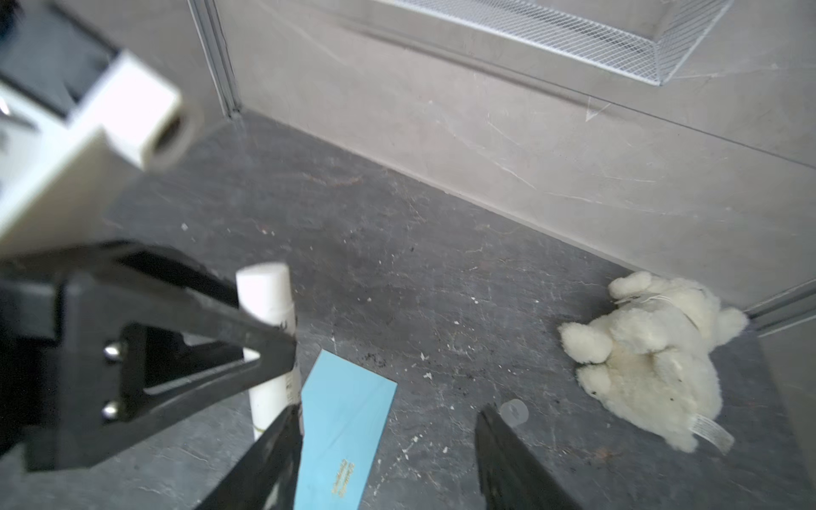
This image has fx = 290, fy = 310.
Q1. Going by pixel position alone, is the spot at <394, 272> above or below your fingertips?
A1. above

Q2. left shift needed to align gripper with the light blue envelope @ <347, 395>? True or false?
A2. true

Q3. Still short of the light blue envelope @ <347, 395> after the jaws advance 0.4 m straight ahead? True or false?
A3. false

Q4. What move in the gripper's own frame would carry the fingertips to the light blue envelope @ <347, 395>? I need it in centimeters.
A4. left: 5.1, down: 22.3, forward: 18.6

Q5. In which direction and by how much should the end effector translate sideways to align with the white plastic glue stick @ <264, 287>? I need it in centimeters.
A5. left: 5.6

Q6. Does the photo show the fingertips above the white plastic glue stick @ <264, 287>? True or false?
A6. false

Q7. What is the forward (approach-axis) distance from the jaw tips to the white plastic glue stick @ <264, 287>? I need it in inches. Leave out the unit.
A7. 2.0

